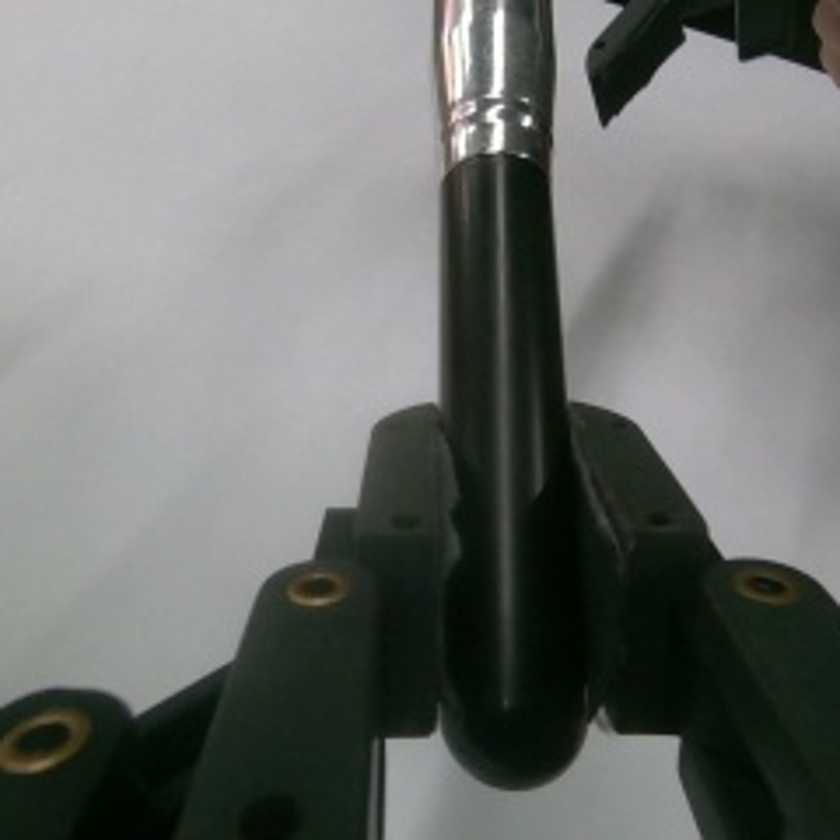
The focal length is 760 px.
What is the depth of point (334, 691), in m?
0.058
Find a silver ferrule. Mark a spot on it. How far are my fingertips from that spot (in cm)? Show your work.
Where the fingertips would meet: pixel (492, 470), depth ≈ 11.4 cm
Silver ferrule: pixel (495, 43), depth ≈ 11.5 cm
Ahead = object depth - fingertip depth = 11.5 - 11.4 = 0.1 cm
Right of the fingertips ≈ 0.1 cm
Down from the fingertips ≈ -6.5 cm
Straight-line distance = √(ahead² + right² + down²) = √(0.1² + 0.1² + (-6.5)²) = 6.5 cm
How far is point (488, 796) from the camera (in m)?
0.163
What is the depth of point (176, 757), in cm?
6.5
